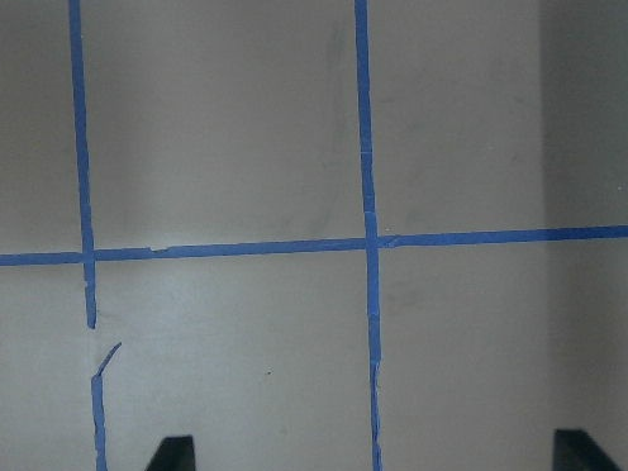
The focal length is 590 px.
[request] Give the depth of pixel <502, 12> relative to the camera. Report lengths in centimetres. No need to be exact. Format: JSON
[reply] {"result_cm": 49}
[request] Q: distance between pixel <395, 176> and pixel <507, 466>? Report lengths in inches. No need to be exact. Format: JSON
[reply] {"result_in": 11}
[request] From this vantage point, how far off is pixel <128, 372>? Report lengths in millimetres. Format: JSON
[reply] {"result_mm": 527}
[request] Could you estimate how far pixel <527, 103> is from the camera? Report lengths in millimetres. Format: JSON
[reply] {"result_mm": 490}
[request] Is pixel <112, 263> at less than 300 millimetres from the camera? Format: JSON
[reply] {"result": false}
